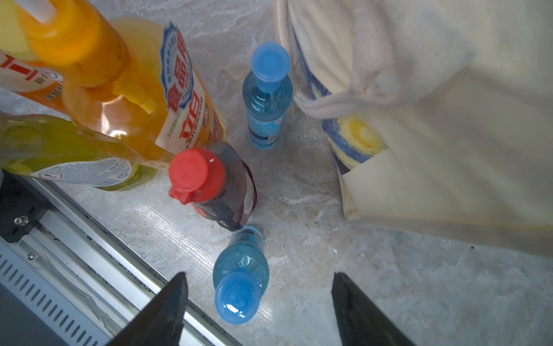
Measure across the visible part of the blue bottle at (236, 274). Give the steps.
Real span ≈ 4.7 cm
Edge pixels: (212, 277), (269, 272)
Span in the image = √((269 - 212)² + (277 - 272)²) = 57 px
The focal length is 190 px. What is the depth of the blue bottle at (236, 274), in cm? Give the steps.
Depth = focal length × real span / span in the image = 190 × 4.7 / 57 = 15.7 cm
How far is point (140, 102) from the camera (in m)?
0.119
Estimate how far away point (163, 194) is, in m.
0.305
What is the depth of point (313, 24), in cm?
11.4
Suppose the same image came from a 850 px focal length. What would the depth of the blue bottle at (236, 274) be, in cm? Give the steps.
Depth = focal length × real span / span in the image = 850 × 4.7 / 57 = 70.1 cm
